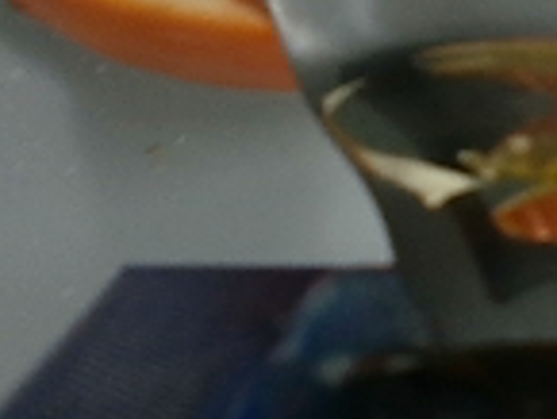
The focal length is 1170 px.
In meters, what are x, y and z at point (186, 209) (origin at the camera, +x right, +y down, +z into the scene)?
(-0.012, 0.000, 0.153)

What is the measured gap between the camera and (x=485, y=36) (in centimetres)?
9.2

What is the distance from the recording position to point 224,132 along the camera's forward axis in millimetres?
154

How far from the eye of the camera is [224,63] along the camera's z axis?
12.7cm

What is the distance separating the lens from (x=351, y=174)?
0.502 feet

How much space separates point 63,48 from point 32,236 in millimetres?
25

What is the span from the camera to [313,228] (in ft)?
0.499

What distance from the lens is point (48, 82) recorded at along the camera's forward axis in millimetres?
155

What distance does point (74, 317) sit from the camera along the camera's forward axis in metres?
0.152

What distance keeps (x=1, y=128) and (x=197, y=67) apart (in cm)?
3.6

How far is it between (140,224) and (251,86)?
0.093 ft

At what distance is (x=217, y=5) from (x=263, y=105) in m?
0.035

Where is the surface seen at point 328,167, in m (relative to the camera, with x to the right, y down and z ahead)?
(0.006, -0.005, 0.153)

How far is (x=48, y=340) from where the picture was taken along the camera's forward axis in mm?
151

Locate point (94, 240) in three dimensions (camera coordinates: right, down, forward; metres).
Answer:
(-0.023, 0.004, 0.152)

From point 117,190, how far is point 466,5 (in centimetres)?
7.2

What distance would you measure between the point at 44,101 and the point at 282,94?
3.0cm

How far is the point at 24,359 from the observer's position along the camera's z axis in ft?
0.495
